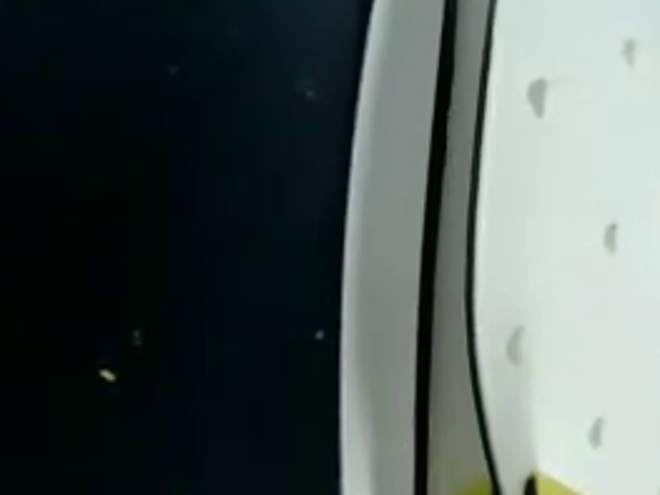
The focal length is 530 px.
Please estimate how far the spot at pixel (164, 302) lies from the spot at pixel (287, 453). Give it in cm. Roughly is fine. Format: JSON

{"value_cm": 5}

What depth would a depth sensor at the camera report for the spot at pixel (332, 373)? Give it in cm. Roughly is fine. Format: JSON

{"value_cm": 13}

i need the depth for the spot at pixel (377, 410)
Give it in cm. Roughly is fine. Format: JSON

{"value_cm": 13}

what is distance of the spot at pixel (287, 453) to the camera
Give it in cm. Roughly is fine. Format: JSON

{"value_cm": 12}

